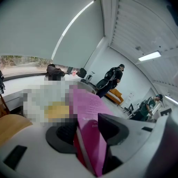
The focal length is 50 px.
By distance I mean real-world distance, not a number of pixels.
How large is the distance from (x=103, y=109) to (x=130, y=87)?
3.785 m

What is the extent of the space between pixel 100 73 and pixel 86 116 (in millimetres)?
3257

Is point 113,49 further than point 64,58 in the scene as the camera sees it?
Yes

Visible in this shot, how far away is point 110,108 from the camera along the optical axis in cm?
237.3

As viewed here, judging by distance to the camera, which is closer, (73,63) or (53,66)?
(53,66)

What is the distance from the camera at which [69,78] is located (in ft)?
4.685

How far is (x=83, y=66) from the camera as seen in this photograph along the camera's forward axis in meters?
2.200

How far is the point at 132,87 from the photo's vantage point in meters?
2.862

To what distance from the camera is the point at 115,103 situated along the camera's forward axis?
3.075 meters

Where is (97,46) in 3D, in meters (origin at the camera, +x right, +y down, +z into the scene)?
(0.398, -1.891, 1.947)

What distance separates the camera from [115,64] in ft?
9.171

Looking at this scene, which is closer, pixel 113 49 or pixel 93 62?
pixel 93 62

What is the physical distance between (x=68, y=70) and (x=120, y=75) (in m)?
1.649

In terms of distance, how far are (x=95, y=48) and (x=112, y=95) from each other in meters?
2.527

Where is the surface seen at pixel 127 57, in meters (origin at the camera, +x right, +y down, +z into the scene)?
(2.334, -1.868, 2.474)

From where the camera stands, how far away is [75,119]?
0.265ft

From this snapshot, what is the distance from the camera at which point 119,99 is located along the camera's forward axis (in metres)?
2.968
